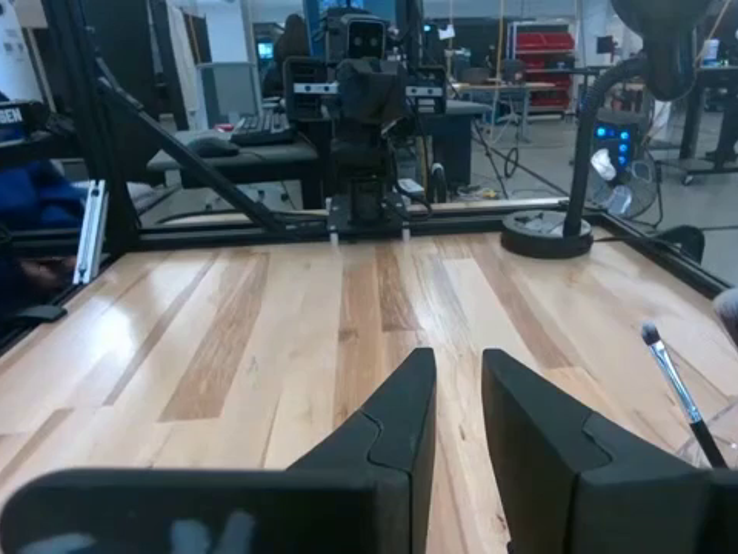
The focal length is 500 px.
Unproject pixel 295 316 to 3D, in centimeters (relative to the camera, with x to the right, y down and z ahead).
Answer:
(-7.6, 4.1, 53.5)

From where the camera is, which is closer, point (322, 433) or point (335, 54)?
point (322, 433)

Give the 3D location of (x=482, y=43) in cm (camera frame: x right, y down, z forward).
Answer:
(99.7, -204.4, 428.7)

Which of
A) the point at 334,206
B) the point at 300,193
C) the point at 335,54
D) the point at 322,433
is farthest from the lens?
the point at 300,193

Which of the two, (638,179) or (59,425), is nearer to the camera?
(59,425)

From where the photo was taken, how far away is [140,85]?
11.566 feet

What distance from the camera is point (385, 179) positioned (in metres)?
0.729

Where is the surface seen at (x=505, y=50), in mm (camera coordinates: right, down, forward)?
(1193, -1981, 4248)

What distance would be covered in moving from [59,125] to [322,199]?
517 mm

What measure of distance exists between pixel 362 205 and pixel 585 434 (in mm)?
695

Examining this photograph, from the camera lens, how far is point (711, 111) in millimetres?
4078

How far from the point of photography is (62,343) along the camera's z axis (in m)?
0.509

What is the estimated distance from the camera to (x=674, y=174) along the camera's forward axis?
4.180m

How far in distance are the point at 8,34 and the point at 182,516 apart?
14.735 feet

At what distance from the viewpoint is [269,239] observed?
0.758m

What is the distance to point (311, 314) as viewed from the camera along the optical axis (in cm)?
53.6

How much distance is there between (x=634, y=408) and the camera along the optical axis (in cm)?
35.9

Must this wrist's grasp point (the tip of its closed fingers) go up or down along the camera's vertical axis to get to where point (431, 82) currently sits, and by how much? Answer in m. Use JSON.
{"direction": "up", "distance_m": 0.259}

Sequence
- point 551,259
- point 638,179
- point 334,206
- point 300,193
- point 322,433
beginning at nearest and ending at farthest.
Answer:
1. point 322,433
2. point 551,259
3. point 334,206
4. point 300,193
5. point 638,179

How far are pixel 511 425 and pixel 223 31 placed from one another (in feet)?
16.299

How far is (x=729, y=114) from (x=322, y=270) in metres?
4.634

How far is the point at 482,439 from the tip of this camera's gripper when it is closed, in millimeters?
261

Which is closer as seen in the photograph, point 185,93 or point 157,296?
point 157,296

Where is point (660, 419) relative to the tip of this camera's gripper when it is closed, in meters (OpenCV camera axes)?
(0.194, 0.086, 0.238)

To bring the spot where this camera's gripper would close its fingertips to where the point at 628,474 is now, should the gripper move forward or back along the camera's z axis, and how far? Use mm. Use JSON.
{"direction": "back", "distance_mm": 54}

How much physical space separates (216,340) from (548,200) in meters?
0.605

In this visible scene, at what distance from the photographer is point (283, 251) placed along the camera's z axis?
2.381 feet
